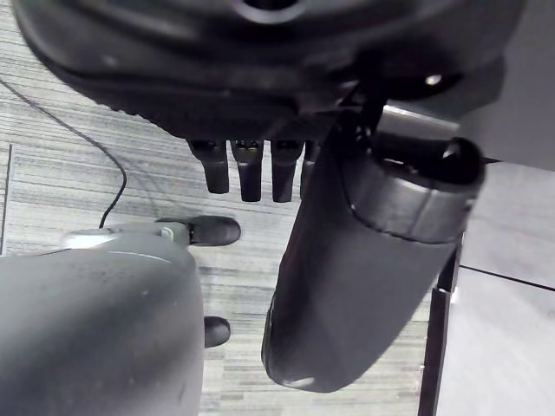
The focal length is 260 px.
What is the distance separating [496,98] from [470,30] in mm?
24

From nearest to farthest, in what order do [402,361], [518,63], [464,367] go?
[518,63] < [464,367] < [402,361]

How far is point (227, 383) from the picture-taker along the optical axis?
0.67 metres

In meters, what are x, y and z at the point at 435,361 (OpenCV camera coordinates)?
(0.425, 0.416, 0.765)

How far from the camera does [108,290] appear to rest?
0.425ft

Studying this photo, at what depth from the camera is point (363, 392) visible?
758 mm

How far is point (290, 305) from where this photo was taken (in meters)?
0.08

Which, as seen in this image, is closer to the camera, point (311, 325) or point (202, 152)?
point (311, 325)

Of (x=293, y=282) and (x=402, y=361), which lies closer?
(x=293, y=282)

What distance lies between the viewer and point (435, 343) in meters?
0.77

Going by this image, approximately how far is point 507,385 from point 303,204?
0.78m

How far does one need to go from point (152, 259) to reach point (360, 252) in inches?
6.54

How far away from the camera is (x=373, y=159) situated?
0.178ft

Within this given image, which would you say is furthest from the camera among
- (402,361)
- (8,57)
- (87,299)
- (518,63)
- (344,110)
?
(402,361)

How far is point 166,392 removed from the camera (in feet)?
0.43

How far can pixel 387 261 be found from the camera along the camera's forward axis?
6.3 cm

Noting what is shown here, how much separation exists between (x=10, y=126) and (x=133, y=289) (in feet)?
2.23

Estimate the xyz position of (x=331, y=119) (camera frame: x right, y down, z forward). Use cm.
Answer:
(1.0, -2.4, 6.4)

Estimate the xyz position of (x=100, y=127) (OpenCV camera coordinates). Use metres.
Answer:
(-0.410, -0.197, 0.569)

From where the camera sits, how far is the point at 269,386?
691 mm

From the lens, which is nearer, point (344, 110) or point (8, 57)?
point (344, 110)

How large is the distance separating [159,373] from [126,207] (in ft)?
1.83

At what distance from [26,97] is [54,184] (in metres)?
0.19
